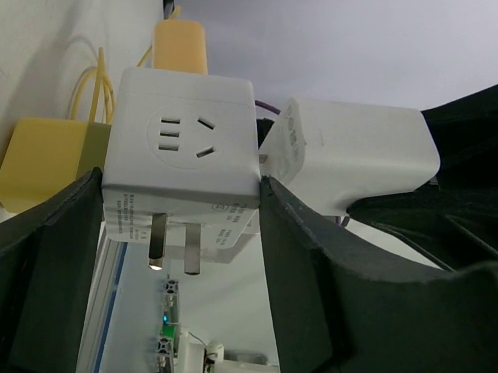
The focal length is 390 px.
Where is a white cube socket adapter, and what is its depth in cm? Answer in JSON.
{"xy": [181, 180], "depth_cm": 14.0}
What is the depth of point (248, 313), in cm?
147.3
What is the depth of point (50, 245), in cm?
9.1
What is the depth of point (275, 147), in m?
0.166
